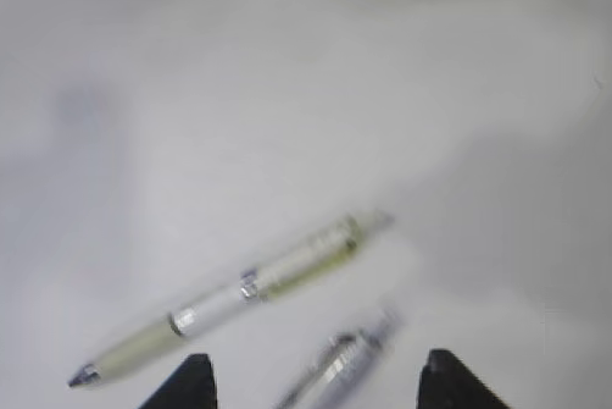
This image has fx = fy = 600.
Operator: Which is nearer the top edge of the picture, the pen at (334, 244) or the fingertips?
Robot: The pen at (334, 244) is closer to the top edge than the fingertips.
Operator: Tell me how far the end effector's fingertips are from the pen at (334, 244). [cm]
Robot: My estimate: 12cm.
